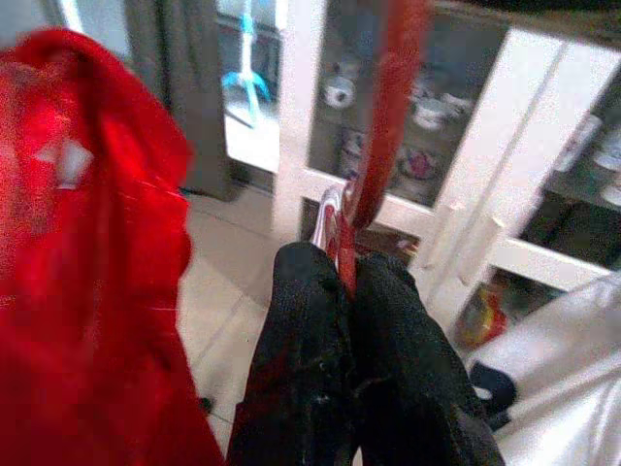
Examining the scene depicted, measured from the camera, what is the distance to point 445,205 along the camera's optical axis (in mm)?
633

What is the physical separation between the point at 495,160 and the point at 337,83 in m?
0.276

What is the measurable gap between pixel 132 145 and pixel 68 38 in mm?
53

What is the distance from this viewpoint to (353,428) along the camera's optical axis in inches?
2.39

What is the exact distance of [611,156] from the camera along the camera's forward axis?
55.4 cm

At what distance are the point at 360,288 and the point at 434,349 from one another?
0.058 ft

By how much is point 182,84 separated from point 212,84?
0.254ft

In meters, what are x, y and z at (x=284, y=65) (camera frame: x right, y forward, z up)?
(-0.037, 0.610, 0.254)

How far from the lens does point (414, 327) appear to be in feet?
0.209

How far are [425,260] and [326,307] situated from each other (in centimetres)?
66.8

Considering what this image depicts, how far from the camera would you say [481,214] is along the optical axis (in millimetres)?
613

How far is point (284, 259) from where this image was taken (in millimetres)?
78

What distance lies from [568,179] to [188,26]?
85.3cm

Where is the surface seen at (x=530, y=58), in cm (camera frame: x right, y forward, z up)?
(27.3, 47.6, 20.7)

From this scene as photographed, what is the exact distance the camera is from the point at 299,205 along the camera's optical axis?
76.7 cm

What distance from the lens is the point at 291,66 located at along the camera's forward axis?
608mm

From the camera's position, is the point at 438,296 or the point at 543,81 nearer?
the point at 543,81

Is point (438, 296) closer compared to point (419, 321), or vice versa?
point (419, 321)

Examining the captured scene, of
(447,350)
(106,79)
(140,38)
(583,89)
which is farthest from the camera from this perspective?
(140,38)

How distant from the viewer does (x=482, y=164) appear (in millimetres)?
573

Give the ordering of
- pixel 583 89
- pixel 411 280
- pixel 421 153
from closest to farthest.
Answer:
1. pixel 411 280
2. pixel 583 89
3. pixel 421 153

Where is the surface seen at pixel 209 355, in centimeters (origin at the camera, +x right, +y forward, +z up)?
(-24.5, 95.8, -31.5)

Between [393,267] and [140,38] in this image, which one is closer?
[393,267]
